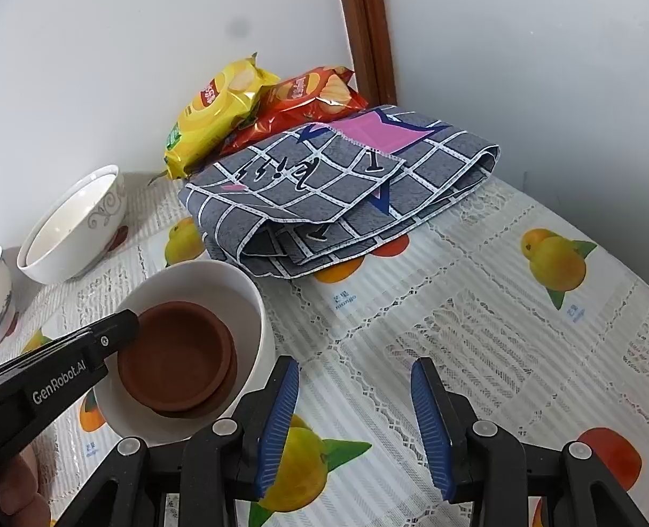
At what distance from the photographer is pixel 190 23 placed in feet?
1.191

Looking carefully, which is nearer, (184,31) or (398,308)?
(398,308)

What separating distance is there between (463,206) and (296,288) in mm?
160

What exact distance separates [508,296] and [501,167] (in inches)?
11.76

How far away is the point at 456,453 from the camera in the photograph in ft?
0.208

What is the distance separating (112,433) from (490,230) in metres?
0.345

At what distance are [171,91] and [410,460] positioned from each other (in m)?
0.533

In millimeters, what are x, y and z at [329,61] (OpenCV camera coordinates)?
(1, -360, 509)

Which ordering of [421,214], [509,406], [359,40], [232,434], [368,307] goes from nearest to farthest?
1. [232,434]
2. [509,406]
3. [368,307]
4. [421,214]
5. [359,40]

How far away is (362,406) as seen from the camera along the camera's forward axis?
177 mm

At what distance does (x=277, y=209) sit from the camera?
0.254m

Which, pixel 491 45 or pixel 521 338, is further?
pixel 491 45

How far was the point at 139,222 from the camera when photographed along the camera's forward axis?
37.8cm

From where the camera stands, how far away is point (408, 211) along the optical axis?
252 millimetres

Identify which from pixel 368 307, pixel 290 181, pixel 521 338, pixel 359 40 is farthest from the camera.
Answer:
pixel 359 40

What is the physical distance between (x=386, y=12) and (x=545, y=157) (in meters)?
0.352

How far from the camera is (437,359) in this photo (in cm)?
18.5

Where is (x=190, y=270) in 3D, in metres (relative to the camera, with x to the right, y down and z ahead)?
(-0.088, 0.004, 0.205)

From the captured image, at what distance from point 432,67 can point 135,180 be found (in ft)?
1.635

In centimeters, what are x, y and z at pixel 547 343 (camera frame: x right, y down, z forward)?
(14.2, 5.0, 17.2)

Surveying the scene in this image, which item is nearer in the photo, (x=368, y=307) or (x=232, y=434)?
(x=232, y=434)

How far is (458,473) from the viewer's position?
59mm

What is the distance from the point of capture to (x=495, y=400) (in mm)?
159
